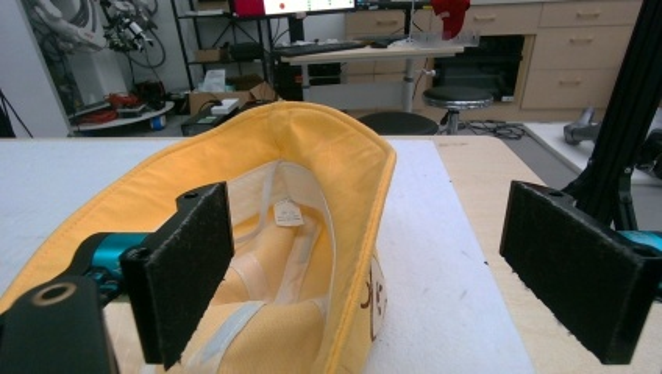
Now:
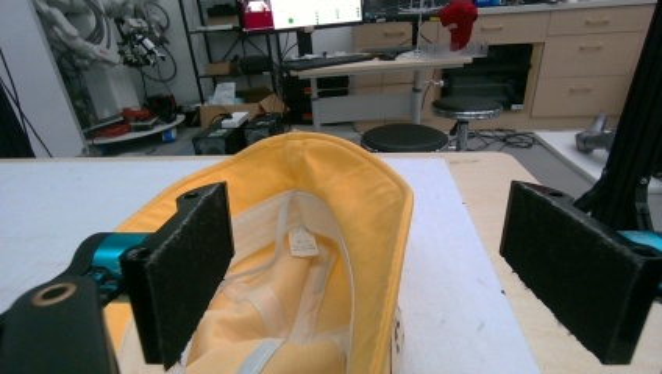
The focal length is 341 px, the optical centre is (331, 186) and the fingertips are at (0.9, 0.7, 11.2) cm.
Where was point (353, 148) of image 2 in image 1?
[339, 116]
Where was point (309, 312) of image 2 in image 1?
[294, 281]
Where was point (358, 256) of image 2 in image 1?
[340, 216]
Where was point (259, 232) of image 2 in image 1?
[244, 204]
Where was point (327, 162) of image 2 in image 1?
[312, 131]
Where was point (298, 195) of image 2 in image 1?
[284, 165]
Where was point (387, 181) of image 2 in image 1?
[372, 145]
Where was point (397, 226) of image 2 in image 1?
[378, 181]
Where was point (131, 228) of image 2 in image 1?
[111, 195]
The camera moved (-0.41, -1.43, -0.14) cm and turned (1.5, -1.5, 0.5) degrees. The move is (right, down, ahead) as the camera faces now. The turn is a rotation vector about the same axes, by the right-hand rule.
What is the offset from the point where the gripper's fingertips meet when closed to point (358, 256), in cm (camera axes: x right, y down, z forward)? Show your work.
Match in image 1: (340, 216)
Lens distortion: small
With the camera's turn undone = (340, 216) rotated by (-1.5, 1.5, -0.5) degrees = (349, 225)
Shift in y = 225 − 256 = -31 px
Pixels from centre = 225 − 186 = 39 px
Depth = (focal length × move down − pixels from centre × move ahead) ÷ shift = (341 × (-1.43) − 39 × (-0.14)) ÷ (-31) = (-487.63 − (-5.46)) ÷ (-31) = -482.17 ÷ (-31) = 15.6 cm
Right of the camera = (x − centre x) × depth ÷ focal length = (358 − 331) × 15.6 ÷ 341 = 1.2 cm
Down from the camera = (y − centre y) × depth ÷ focal length = (256 − 186) × 15.6 ÷ 341 = 3.2 cm
Offset = (right, down, depth) − fingertips = (1.2, 3.2, 15.6) − (0.9, 0.7, 11.2) = (0.3, 2.5, 4.4) cm
If I closed now, would that point be between the fingertips? no
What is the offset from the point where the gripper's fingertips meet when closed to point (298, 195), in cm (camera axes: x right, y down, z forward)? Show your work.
Match in image 1: (284, 165)
Lens distortion: small
With the camera's turn undone = (284, 165) rotated by (-1.5, 1.5, -0.5) degrees = (293, 174)
Shift in y = 174 − 195 = -21 px
Pixels from centre = 174 − 186 = -12 px
Depth = (focal length × move down − pixels from centre × move ahead) ÷ shift = (341 × (-1.43) − (-12) × (-0.14)) ÷ (-21) = (-487.63 − 1.68) ÷ (-21) = -489.31 ÷ (-21) = 23.3 cm
Right of the camera = (x − centre x) × depth ÷ focal length = (298 − 331) × 23.3 ÷ 341 = -2.3 cm
Down from the camera = (y − centre y) × depth ÷ focal length = (195 − 186) × 23.3 ÷ 341 = 0.6 cm
Offset = (right, down, depth) − fingertips = (-2.3, 0.6, 23.3) − (0.9, 0.7, 11.2) = (-3.2, -0.1, 12.1) cm
If I closed now, would that point be between the fingertips? no
